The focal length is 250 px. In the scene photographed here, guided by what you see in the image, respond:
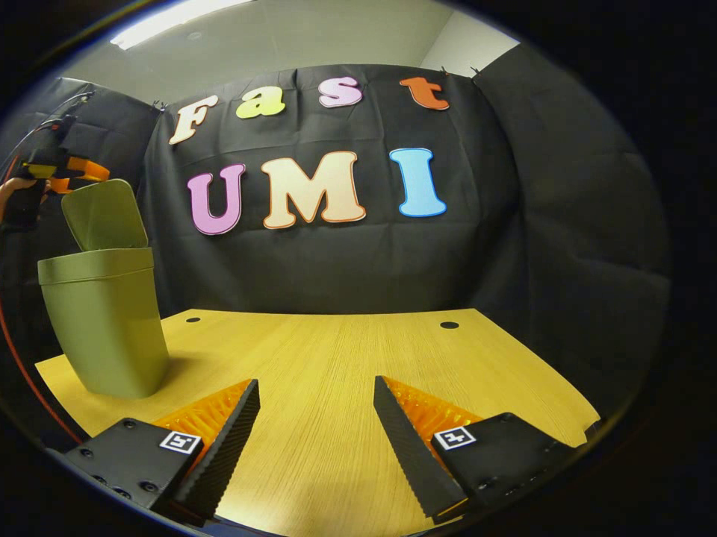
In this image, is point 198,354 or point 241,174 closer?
point 198,354

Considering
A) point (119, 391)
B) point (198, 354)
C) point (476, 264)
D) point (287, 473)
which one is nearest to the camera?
point (287, 473)

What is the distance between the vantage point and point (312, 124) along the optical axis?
82.3 cm

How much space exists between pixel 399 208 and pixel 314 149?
15.83 inches

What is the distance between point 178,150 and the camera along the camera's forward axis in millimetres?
834

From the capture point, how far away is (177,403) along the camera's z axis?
246 millimetres

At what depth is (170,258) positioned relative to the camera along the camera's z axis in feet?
2.828

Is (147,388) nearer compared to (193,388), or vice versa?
(147,388)

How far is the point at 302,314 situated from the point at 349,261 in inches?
10.98

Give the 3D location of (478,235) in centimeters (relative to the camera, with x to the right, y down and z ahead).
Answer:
(44.6, -14.6, 81.9)

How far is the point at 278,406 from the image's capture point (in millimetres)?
296

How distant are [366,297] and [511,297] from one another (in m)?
0.601

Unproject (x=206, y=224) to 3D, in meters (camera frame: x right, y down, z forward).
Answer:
(-0.604, -0.223, 0.852)

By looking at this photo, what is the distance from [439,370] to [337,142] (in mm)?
889

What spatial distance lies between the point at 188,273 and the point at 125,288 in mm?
739

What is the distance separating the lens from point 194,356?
43.3 centimetres

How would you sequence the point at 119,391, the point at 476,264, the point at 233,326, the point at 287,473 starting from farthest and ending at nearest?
the point at 476,264
the point at 233,326
the point at 119,391
the point at 287,473

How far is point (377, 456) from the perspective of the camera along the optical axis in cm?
19.9

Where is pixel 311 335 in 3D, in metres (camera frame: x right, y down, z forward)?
(-0.124, 0.203, 0.631)

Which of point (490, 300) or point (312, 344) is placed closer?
point (312, 344)

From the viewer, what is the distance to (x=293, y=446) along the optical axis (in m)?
0.209

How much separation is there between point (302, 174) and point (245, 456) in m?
0.923

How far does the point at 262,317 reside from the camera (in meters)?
0.794
